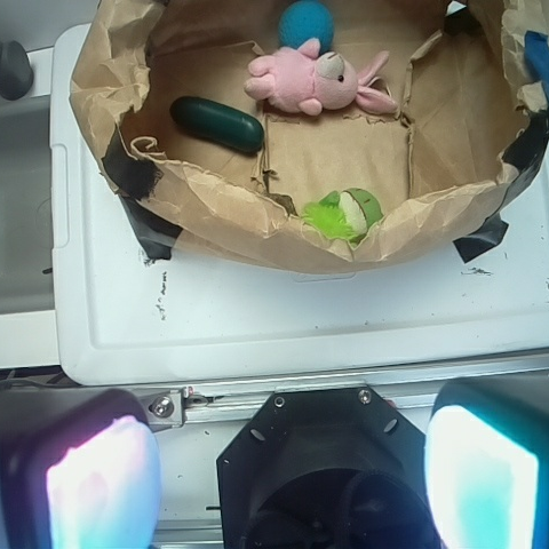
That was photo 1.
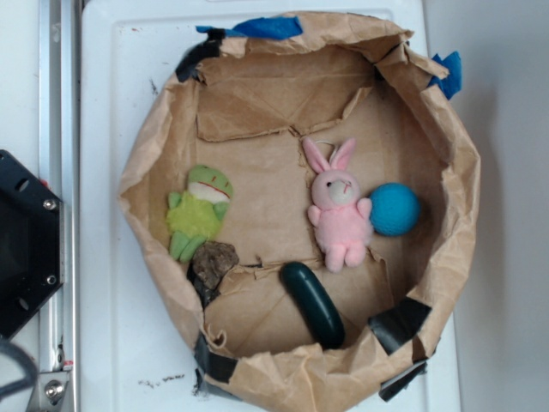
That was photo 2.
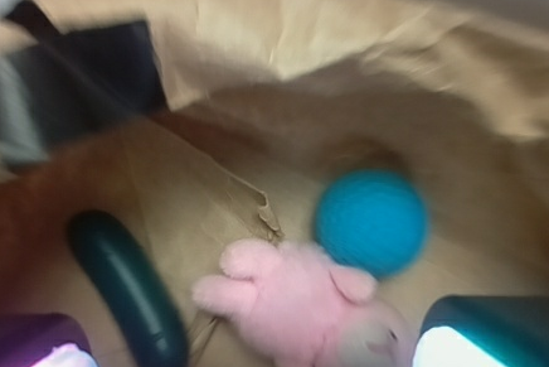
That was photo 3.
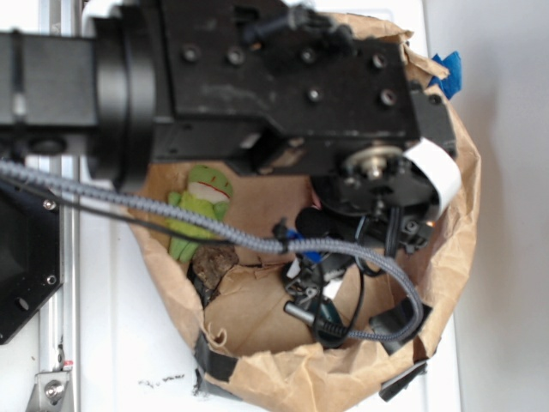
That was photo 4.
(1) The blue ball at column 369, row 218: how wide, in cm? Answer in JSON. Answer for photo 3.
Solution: {"result_cm": 3.9}
